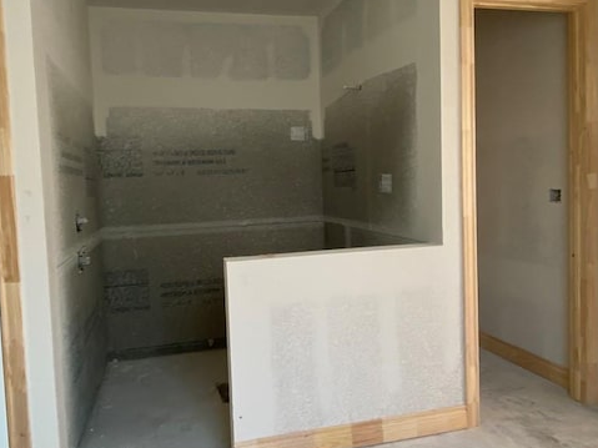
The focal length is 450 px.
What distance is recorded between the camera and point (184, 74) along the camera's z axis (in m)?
3.76

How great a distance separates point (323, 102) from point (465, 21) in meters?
1.76

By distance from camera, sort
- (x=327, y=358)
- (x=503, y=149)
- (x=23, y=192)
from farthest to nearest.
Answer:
(x=503, y=149), (x=327, y=358), (x=23, y=192)

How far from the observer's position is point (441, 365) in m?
2.60

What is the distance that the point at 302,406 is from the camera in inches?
92.5

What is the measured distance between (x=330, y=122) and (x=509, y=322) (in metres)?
2.15

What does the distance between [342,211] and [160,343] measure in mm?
1990

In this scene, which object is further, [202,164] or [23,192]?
[202,164]

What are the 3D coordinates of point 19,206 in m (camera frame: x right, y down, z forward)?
(-1.25, -0.08, 1.90)

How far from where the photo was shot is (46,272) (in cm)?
196

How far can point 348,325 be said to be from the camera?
94.6 inches

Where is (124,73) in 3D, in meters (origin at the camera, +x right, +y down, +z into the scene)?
(-1.47, -1.27, 3.61)

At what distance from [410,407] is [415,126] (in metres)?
1.59

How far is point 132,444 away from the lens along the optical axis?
98.7 inches

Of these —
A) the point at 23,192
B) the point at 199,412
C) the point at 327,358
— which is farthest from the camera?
the point at 199,412

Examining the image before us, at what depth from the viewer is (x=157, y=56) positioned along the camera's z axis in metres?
3.69

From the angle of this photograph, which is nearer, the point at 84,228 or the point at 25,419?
the point at 25,419

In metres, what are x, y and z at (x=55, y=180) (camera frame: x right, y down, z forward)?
(-1.23, -0.22, 2.16)

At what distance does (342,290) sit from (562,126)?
187 cm

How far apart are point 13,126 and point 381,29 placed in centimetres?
227

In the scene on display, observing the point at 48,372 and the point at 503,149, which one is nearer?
the point at 48,372

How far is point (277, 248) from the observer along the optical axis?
4185 millimetres

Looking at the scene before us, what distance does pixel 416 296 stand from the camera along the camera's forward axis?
8.26ft
